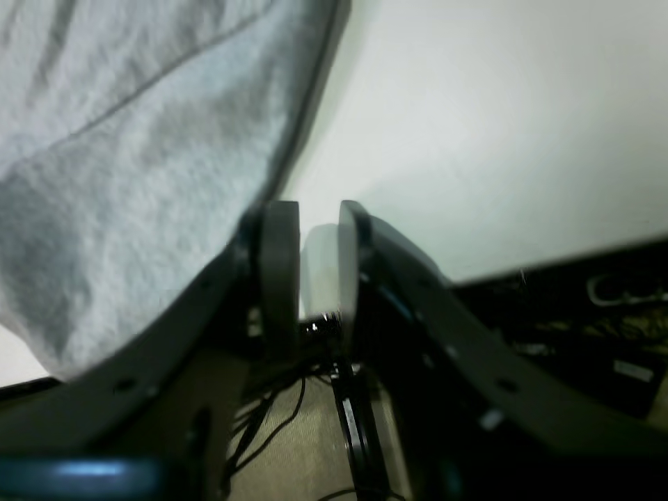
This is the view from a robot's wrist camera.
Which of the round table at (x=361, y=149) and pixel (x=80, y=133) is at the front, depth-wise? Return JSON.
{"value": null}

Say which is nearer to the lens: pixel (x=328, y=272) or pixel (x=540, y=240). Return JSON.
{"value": "pixel (x=540, y=240)"}

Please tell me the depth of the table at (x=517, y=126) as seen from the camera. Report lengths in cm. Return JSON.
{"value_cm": 10.8}

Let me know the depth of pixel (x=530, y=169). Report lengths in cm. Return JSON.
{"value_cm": 10.7}

